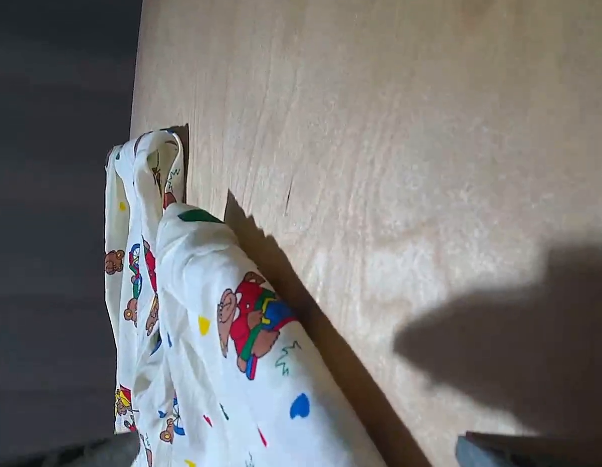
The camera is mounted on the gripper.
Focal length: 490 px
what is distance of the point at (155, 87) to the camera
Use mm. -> 437 millimeters
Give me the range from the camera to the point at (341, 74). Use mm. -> 173 millimeters
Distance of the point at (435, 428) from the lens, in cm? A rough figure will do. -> 12 centimeters
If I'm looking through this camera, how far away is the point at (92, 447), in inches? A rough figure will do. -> 3 inches
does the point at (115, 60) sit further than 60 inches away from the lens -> no
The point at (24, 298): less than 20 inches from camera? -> no
